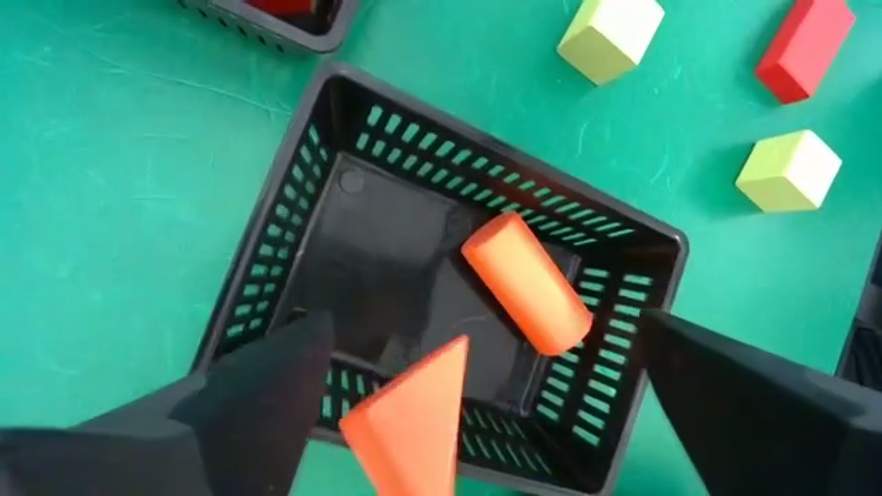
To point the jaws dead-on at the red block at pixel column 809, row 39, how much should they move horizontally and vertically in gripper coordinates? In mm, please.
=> Right by 206 mm, then up by 85 mm
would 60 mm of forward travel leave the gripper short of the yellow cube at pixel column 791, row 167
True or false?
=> True
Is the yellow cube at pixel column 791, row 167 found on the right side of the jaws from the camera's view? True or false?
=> True
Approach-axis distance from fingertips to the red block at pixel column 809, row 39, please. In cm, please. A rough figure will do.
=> 19 cm
